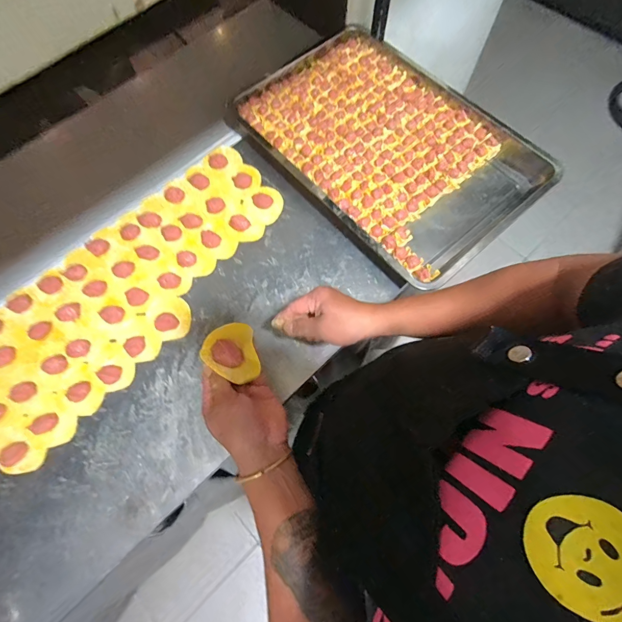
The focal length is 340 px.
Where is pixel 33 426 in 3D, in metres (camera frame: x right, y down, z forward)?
(-0.449, 0.187, 0.545)

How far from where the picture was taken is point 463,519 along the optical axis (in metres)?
0.204

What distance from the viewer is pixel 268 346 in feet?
1.951

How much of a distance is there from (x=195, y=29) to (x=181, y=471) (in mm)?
919

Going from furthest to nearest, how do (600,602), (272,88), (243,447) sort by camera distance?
(272,88), (243,447), (600,602)

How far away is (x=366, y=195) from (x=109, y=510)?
0.673 metres

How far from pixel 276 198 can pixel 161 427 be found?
18.42 inches

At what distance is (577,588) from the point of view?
149mm

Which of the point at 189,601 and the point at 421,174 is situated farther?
the point at 189,601

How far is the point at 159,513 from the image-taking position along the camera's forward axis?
19.86 inches

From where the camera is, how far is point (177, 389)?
0.566 meters

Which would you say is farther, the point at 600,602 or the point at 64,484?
the point at 64,484

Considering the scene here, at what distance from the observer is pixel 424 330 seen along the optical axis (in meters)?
0.423

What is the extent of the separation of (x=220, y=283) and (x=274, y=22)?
668 mm

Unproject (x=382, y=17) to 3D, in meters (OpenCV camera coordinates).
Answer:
(0.156, -0.636, 0.742)

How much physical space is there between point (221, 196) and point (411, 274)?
1.336ft

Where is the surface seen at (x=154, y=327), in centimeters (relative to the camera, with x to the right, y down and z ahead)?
(-27.6, 2.9, 60.0)

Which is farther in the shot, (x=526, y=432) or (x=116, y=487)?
(x=116, y=487)

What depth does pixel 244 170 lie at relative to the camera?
70.9 centimetres

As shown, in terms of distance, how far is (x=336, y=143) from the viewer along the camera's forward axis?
0.693m

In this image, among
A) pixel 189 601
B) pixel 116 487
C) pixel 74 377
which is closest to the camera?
pixel 116 487

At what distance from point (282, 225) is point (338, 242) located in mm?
117

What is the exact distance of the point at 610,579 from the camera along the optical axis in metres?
0.145
